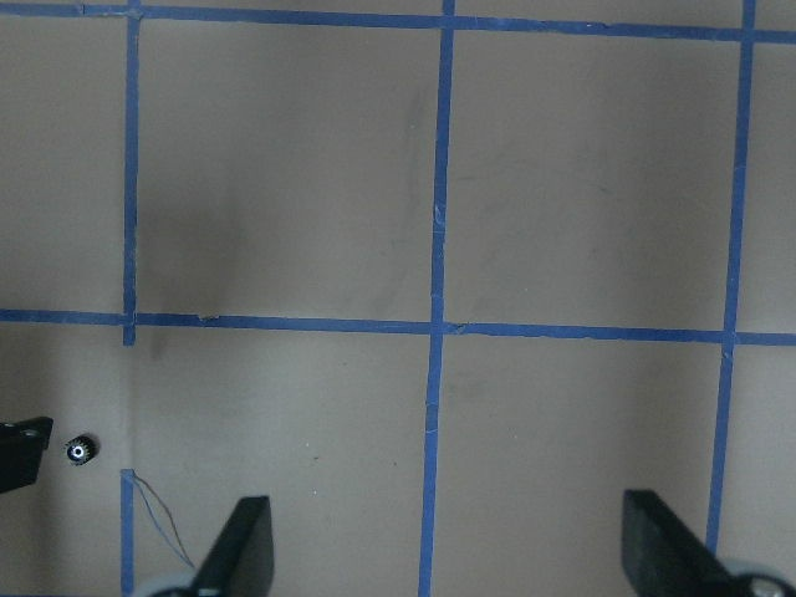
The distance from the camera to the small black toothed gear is 0.459m.
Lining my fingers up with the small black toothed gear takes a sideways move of 0.267m to the left.
